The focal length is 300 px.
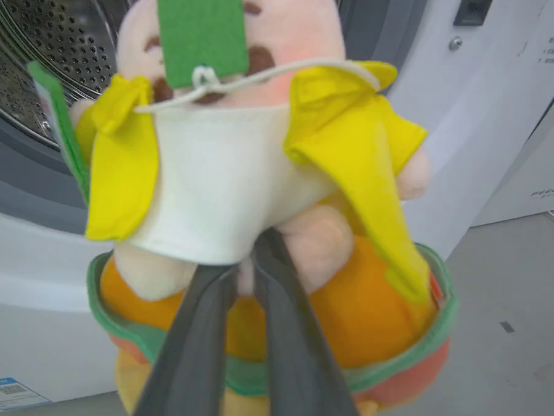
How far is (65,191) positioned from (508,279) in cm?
77.7

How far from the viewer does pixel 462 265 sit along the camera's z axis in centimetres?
66.0

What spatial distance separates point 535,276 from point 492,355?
24.0 centimetres

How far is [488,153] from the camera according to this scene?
267 mm

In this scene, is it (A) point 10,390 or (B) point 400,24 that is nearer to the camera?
(B) point 400,24

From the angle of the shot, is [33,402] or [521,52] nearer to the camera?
[521,52]

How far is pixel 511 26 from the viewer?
0.665 feet

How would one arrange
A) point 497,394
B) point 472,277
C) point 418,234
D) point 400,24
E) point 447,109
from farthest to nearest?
point 472,277 → point 497,394 → point 418,234 → point 447,109 → point 400,24

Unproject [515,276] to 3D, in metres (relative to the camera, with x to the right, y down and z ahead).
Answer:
(0.486, 0.141, 0.647)

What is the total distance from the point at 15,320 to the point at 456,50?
1.377 feet

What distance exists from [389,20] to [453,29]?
0.051 meters

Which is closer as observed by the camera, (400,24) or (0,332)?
(400,24)

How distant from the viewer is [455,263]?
2.175ft

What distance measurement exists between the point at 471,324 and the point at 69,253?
2.078 ft

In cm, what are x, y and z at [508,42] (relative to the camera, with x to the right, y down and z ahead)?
(15.7, -11.3, 20.9)

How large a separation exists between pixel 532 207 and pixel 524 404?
444mm

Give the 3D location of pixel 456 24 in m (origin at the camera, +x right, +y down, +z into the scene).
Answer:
(0.118, -0.120, 0.200)

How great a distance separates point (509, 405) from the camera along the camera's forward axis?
0.463 m

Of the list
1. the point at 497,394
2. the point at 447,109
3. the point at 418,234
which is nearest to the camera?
the point at 447,109

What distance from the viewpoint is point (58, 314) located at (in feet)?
0.854

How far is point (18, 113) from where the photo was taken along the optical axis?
24.5 cm

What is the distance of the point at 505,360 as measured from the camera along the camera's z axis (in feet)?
1.699

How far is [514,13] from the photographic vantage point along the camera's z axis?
0.198 metres
